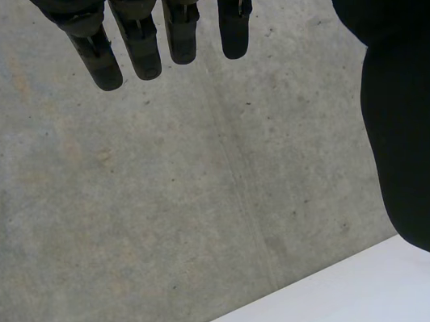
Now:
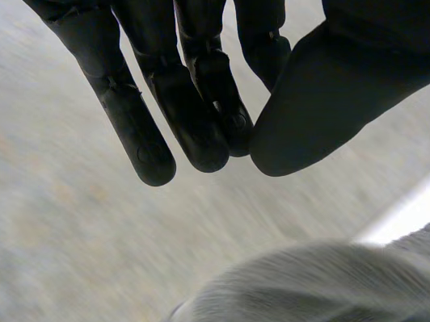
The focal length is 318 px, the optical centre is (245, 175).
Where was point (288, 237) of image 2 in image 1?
[267, 245]
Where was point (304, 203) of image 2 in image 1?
[290, 218]
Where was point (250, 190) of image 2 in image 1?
[246, 193]
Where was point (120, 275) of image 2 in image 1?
[106, 239]
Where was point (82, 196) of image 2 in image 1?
[87, 155]
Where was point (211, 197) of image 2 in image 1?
[209, 190]
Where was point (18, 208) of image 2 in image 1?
[23, 150]
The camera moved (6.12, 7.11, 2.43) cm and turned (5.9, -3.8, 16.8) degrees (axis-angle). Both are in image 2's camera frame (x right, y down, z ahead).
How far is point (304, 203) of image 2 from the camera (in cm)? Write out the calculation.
In image 1: (290, 218)
Lens distortion: small
With the camera's turn undone = (290, 218) rotated by (-5.9, 3.8, -16.8) degrees = (328, 234)
Parallax in y = 234 − 203 = 31 px
Pixels from centre = 234 − 175 = 59 px
Depth = (focal length × move down − pixels from centre × move ahead) / parallax = (318 × 7.11 − 59 × 2.43) / 31 = (2260.98 − 143.37) / 31 = 2117.61 / 31 = 68.3 cm
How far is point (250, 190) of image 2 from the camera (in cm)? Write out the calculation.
In image 1: (246, 193)
Lens distortion: small
With the camera's turn undone = (246, 193) rotated by (-5.9, 3.8, -16.8) degrees = (277, 222)
Parallax in y = 222 − 190 = 32 px
Pixels from centre = 222 − 175 = 47 px
Depth = (focal length × move down − pixels from centre × move ahead) / parallax = (318 × 7.11 − 47 × 2.43) / 32 = (2260.98 − 114.21) / 32 = 2146.77 / 32 = 67.1 cm
